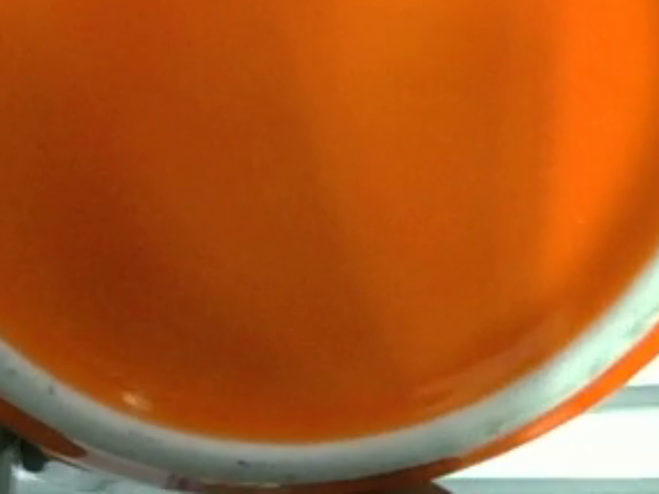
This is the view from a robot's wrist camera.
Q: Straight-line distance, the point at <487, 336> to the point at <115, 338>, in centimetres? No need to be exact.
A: Around 3 cm, point to point.
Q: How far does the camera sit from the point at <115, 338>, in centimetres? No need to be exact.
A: About 9 cm.
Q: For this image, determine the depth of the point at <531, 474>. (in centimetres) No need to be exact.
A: Around 24 cm.
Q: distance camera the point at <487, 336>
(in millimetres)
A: That's 93 mm.
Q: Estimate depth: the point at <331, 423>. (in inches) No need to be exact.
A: 4 in.
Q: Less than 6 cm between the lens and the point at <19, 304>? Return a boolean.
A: False
